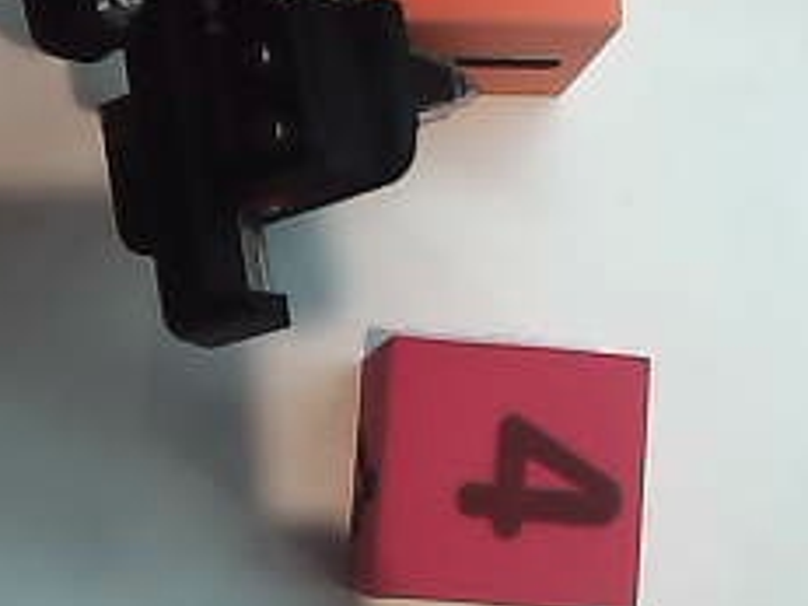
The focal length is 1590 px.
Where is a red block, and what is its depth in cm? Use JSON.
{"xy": [501, 453], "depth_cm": 30.0}
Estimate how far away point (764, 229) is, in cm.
36.5
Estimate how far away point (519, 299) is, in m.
0.35
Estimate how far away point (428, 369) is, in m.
0.30
